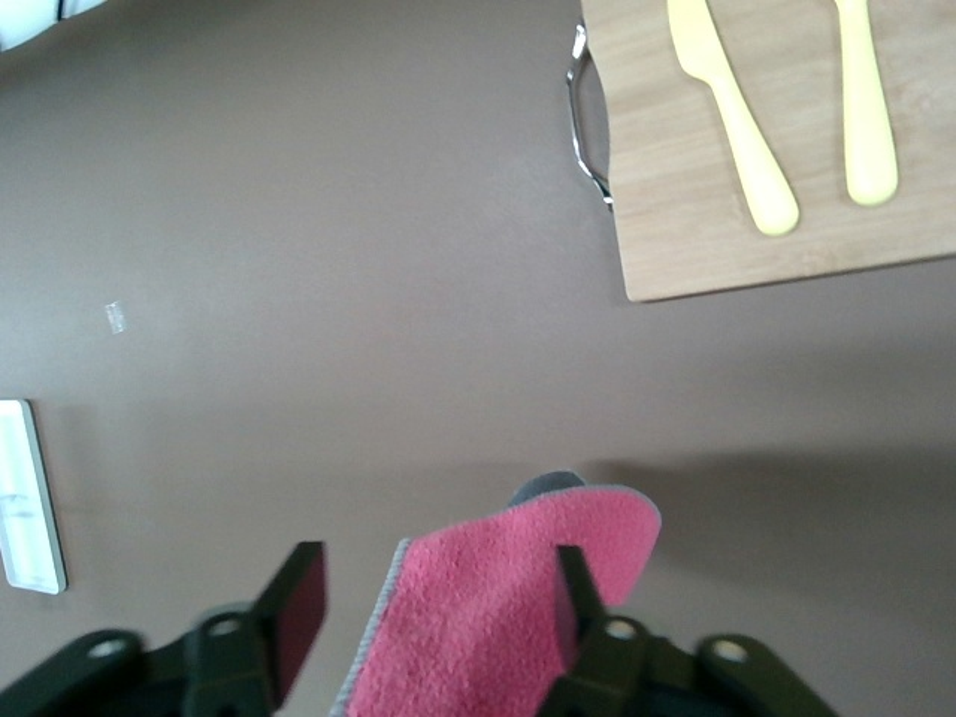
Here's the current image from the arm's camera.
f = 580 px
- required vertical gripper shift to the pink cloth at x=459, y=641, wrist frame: Down: 2 cm
